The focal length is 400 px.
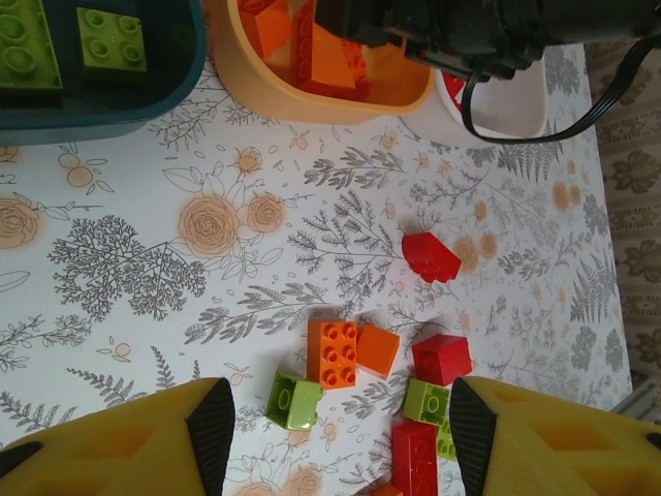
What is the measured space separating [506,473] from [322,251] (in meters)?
0.254

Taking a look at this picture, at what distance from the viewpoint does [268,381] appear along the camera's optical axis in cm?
28.1

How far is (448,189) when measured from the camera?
40.4 cm

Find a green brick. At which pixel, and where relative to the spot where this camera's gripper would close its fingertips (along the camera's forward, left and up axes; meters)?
[293, 401], offset (0.162, 0.027, -0.063)

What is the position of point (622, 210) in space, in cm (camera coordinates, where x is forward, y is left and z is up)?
(64.7, -46.9, 6.2)

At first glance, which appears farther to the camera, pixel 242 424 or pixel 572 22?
pixel 242 424

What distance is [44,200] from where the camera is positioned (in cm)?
21.7

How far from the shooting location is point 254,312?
0.280 meters

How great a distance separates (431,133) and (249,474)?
0.311m

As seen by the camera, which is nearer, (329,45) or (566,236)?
(329,45)

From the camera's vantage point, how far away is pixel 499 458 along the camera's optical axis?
6.8cm

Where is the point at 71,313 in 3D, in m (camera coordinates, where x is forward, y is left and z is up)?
(0.220, 0.145, -0.036)

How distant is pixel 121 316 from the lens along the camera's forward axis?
0.234 metres

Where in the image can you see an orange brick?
[333, 353]

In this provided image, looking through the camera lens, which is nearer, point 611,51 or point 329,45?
point 329,45

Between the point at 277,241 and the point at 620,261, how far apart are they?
2.065 feet

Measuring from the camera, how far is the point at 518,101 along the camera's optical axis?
0.416 meters

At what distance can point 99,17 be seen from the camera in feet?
0.713
